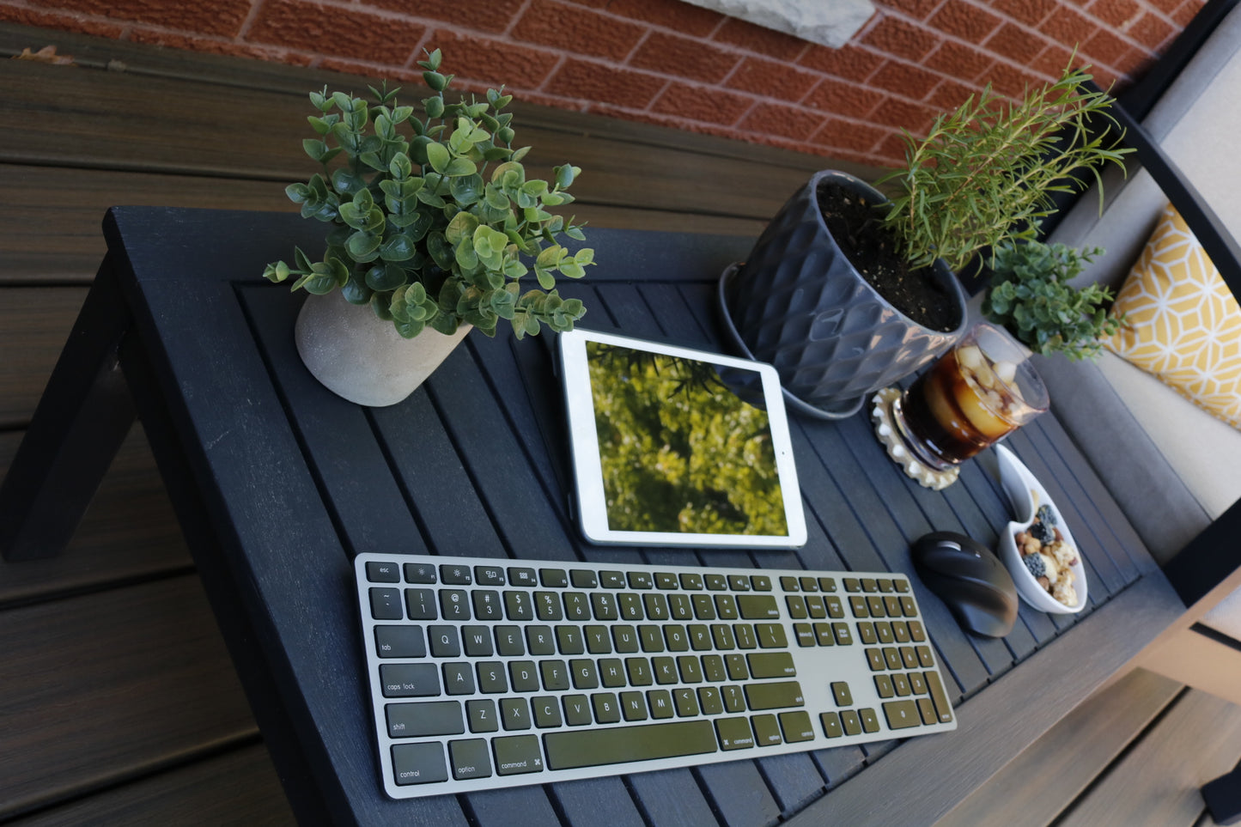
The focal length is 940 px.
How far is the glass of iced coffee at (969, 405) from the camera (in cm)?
96.0
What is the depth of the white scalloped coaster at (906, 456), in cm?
96.1
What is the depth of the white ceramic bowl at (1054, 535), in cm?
100.5
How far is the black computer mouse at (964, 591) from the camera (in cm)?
84.8
